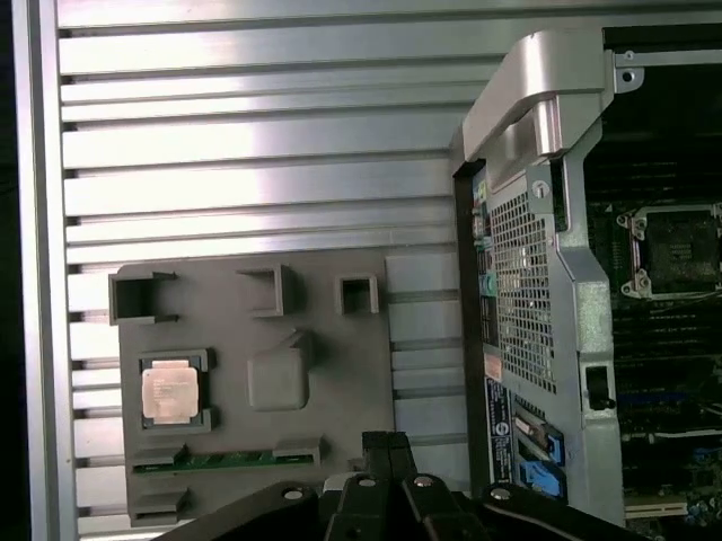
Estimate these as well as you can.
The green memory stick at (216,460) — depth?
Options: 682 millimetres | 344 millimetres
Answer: 344 millimetres
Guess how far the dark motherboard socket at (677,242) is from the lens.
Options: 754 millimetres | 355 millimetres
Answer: 355 millimetres
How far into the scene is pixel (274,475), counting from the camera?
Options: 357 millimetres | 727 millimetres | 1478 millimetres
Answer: 357 millimetres
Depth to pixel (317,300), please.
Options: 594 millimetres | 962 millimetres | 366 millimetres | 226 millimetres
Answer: 366 millimetres
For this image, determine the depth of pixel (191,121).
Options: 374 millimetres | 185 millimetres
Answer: 374 millimetres
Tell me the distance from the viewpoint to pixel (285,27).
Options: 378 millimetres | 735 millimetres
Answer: 378 millimetres
